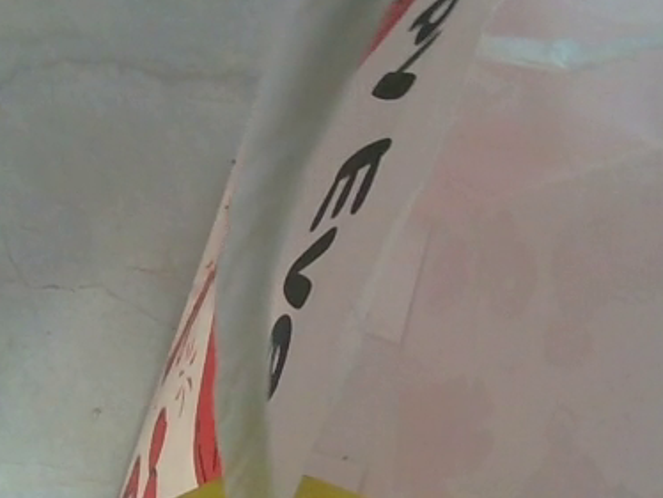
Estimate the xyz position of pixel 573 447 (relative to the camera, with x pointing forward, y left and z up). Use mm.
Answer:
(388, -130, -107)

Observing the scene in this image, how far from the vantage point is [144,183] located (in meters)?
0.349

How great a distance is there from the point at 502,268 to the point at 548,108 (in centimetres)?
9.7

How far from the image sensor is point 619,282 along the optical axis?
0.409 meters

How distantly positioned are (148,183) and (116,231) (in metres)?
0.030

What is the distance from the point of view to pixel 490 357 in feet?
1.268

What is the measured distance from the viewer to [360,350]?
36.1 centimetres

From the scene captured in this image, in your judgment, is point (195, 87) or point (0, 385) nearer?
point (0, 385)

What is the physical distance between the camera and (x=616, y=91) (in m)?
0.418

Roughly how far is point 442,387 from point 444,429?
0.022 m

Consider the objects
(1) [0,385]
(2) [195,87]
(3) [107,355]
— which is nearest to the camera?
(1) [0,385]

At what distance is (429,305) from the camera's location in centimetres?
37.9

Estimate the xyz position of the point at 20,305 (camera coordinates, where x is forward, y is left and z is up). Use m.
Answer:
(0.315, 0.146, -0.027)

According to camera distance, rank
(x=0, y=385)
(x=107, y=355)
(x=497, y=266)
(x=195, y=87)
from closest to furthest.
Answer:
(x=0, y=385) < (x=107, y=355) < (x=195, y=87) < (x=497, y=266)

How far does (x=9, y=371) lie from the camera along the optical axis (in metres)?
0.307

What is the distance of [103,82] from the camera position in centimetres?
35.2

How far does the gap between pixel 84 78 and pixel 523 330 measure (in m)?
0.272

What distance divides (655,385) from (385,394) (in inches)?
6.12

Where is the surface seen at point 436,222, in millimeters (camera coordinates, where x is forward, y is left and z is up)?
(389, -57, 14)

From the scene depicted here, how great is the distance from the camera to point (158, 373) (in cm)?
33.3

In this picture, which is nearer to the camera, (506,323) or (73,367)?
(73,367)

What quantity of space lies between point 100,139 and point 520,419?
0.874ft

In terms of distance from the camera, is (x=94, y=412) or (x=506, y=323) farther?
(x=506, y=323)
